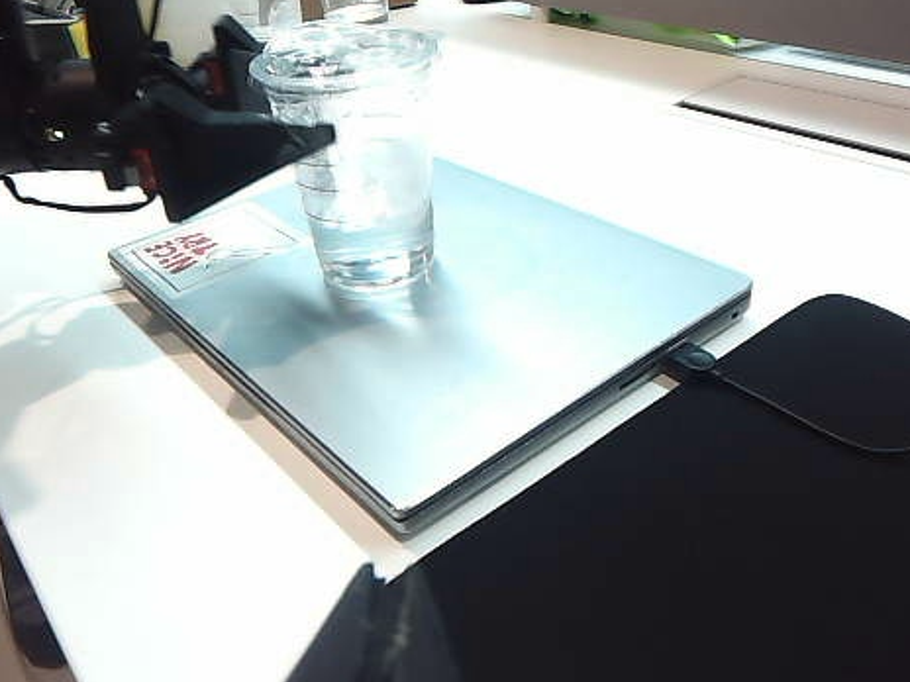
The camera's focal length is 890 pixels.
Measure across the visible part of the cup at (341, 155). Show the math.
True span ≈ 13.9 cm
Endpoints: (339, 288), (344, 26)
Span in pixels = √((344 - 339)² + (288 - 26)²) = 262 px
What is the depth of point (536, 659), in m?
0.285
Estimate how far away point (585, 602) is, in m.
0.303
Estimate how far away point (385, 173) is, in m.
0.439
